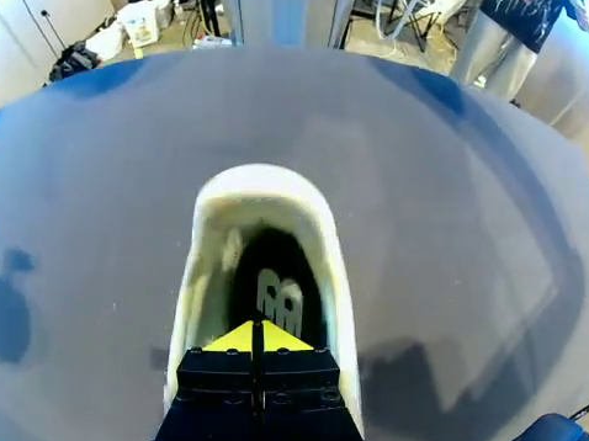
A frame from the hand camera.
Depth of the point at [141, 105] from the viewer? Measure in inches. ~8.9 inches.
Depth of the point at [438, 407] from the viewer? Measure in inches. ~6.1 inches.
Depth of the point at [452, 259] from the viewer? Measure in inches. ~7.9 inches.
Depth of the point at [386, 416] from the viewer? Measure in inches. ~6.0 inches.
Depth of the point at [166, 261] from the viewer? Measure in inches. ~7.0 inches.
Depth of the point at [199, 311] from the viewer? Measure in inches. ~3.6 inches.
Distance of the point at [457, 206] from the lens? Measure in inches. ~8.6 inches.
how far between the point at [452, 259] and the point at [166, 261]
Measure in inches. ~9.4 inches.
